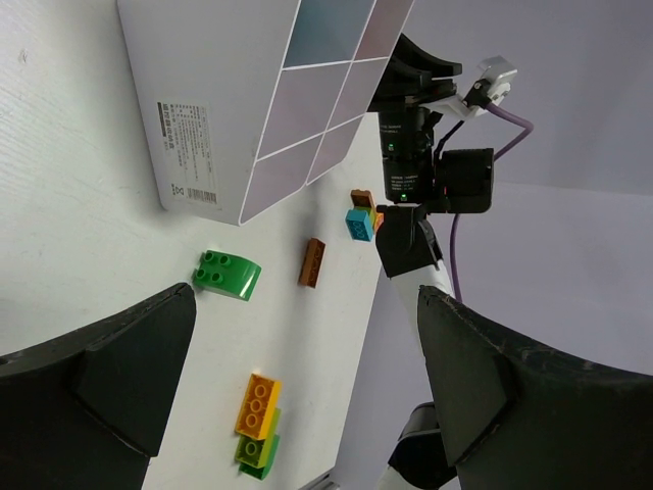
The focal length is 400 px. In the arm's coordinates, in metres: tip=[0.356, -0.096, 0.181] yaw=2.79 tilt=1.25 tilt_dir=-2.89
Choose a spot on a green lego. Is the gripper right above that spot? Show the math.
Green lego: at (225, 275)
Going straight down, the gripper lands at: (22, 243)
Offset right in the image ≈ 0.131 m
Offset up in the image ≈ -0.062 m
Image right, in the arm's axes = (cos(yaw), sin(yaw)) = (cos(2.79), sin(2.79)) = (-0.939, 0.344)
Image up, in the arm's axes = (-sin(yaw), cos(yaw)) = (-0.344, -0.939)
Move = offset right × image right + offset up × image up = 0.131 × (-0.939, 0.344) + (-0.062) × (-0.344, -0.939) = (-0.102, 0.103) m
Goal = tip + move = (0.356, -0.096) + (-0.102, 0.103) = (0.254, 0.007) m
Length of the move = √((-0.102)² + 0.103²) = 0.145 m
Lined up (within 0.02 m)? 0.145 ≥ 0.02, so no
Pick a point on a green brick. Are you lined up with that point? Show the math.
Green brick: at (252, 453)
Going straight down, the gripper lands at: (22, 243)
Offset right in the image ≈ 0.172 m
Offset up in the image ≈ -0.295 m
Image right, in the arm's axes = (cos(yaw), sin(yaw)) = (cos(2.79), sin(2.79)) = (-0.939, 0.344)
Image up, in the arm's axes = (-sin(yaw), cos(yaw)) = (-0.344, -0.939)
Move = offset right × image right + offset up × image up = 0.172 × (-0.939, 0.344) + (-0.295) × (-0.344, -0.939) = (-0.060, 0.336) m
Goal = tip + move = (0.356, -0.096) + (-0.060, 0.336) = (0.296, 0.240) m
Length of the move = √((-0.060)² + 0.336²) = 0.341 m
Lined up (within 0.02 m)? 0.341 ≥ 0.02, so no
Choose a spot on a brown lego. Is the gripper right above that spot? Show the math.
Brown lego: at (313, 255)
Going straight down, the gripper lands at: (22, 243)
Offset right in the image ≈ 0.335 m
Offset up in the image ≈ -0.111 m
Image right, in the arm's axes = (cos(yaw), sin(yaw)) = (cos(2.79), sin(2.79)) = (-0.939, 0.344)
Image up, in the arm's axes = (-sin(yaw), cos(yaw)) = (-0.344, -0.939)
Move = offset right × image right + offset up × image up = 0.335 × (-0.939, 0.344) + (-0.111) × (-0.344, -0.939) = (-0.276, 0.219) m
Goal = tip + move = (0.356, -0.096) + (-0.276, 0.219) = (0.080, 0.123) m
Length of the move = √((-0.276)² + 0.219²) = 0.352 m
Lined up (within 0.02 m)? 0.352 ≥ 0.02, so no
